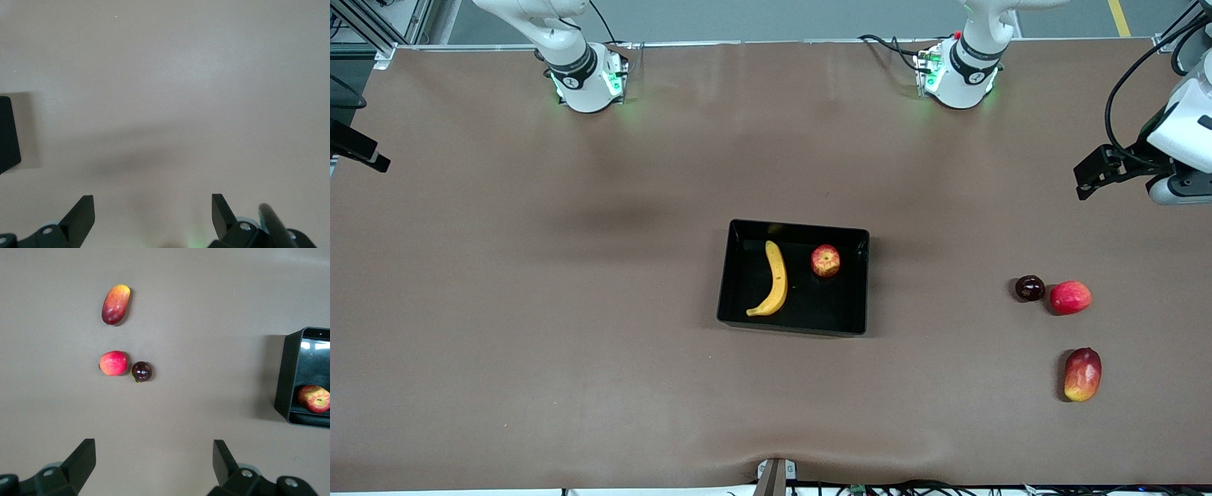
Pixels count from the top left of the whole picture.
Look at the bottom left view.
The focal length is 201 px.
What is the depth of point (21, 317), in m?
0.653
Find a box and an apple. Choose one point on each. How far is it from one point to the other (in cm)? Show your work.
Box: at (289, 376), depth ≈ 51.1 cm
Apple: at (315, 398), depth ≈ 51.9 cm
Difference in the image plane ≈ 9.2 cm
Depth difference = 51.9 − 51.1 = 0.8 cm
Total distance = √(difference in the image plane² + depth difference²) = √(9.2² + 0.8²) = 9.2 cm
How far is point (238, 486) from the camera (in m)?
0.093
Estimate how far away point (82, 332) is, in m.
0.637
